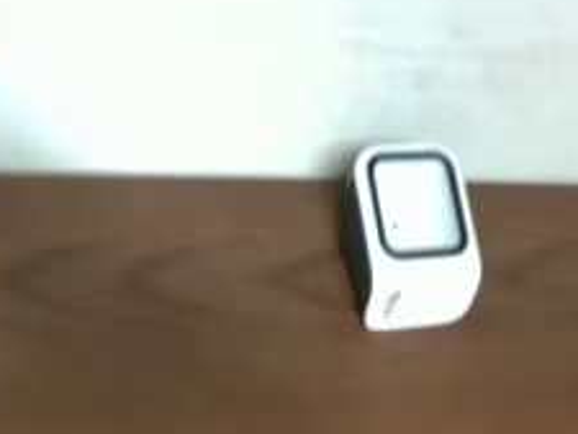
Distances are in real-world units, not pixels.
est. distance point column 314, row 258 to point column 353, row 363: 98mm
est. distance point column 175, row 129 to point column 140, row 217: 74mm
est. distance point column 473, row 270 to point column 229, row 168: 220mm
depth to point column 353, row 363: 619mm
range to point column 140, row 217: 669mm
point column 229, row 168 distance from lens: 702mm
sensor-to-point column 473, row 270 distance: 617mm
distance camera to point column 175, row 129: 660mm
